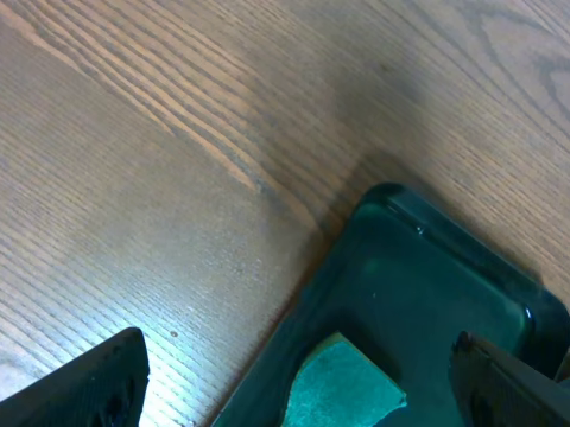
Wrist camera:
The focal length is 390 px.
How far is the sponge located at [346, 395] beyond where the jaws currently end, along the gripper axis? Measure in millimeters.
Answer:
105 millimeters
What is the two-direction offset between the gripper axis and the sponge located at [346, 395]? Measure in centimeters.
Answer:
3.1 centimeters to the right, 14.8 centimeters down
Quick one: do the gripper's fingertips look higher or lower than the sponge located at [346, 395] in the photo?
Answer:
higher
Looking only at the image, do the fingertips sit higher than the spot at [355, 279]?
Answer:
no
